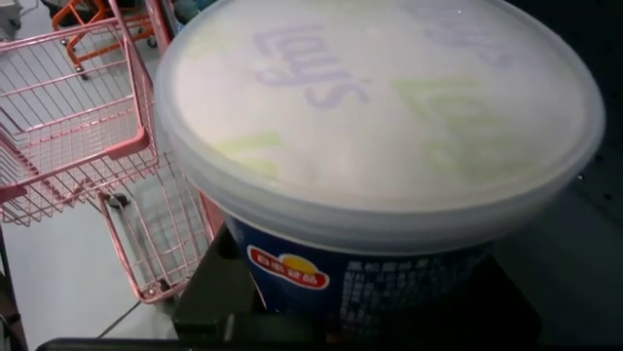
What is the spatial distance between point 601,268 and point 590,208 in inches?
2.25

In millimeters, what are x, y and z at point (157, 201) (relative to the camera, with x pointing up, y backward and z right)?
(-104, -1308, -630)

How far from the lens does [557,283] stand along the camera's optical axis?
25.3 cm

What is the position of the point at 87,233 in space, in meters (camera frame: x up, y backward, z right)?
(-0.218, -1.214, -0.852)

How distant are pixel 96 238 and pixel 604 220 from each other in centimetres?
140.8

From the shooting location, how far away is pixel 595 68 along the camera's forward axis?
0.857 ft

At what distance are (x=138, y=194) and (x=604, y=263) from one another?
1.43 meters

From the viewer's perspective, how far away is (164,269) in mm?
1123

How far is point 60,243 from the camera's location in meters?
1.20

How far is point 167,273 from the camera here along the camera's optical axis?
1100 millimetres

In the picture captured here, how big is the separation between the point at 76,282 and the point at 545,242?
4.416ft

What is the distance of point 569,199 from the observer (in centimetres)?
29.1

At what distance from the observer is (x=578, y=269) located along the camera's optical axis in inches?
9.93

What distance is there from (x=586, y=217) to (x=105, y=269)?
1.31 m

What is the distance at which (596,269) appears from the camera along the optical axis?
251mm

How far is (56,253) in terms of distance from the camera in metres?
1.18

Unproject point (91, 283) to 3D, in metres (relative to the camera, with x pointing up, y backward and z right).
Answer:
(-0.368, -1.098, -0.757)

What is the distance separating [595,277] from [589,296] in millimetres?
17
